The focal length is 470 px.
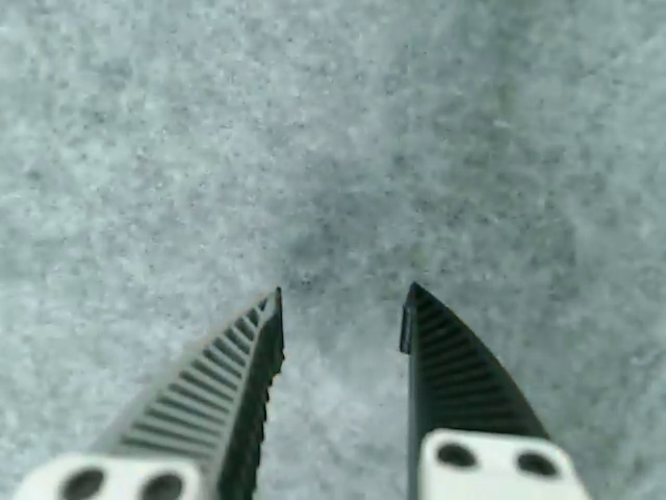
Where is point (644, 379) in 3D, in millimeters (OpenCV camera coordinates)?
(105, 44, 154)

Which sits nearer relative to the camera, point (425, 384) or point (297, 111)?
point (425, 384)

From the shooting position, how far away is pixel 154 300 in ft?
0.46

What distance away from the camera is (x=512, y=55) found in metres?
0.13

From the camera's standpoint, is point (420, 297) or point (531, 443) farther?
point (420, 297)

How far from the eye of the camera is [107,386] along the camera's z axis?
0.14m

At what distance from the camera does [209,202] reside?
0.443 feet

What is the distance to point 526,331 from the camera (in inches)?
5.88

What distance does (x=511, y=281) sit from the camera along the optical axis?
14.6 centimetres

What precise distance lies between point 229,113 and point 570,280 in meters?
0.11

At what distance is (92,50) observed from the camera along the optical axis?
0.412ft

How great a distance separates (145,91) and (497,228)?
0.11 m

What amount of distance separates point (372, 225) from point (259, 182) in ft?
0.12

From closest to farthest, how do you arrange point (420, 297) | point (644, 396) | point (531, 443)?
point (531, 443)
point (420, 297)
point (644, 396)

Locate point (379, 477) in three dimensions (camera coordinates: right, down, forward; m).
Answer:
(0.019, 0.076, 0.154)

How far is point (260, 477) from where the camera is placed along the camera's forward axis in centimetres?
14.9

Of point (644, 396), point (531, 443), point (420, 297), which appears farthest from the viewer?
point (644, 396)

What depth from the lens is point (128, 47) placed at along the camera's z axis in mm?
126

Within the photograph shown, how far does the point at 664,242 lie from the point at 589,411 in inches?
2.31

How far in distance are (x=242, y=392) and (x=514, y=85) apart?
11.0 cm

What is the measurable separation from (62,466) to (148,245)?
74 millimetres

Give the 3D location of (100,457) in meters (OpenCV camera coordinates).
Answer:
(-0.034, 0.032, 0.072)
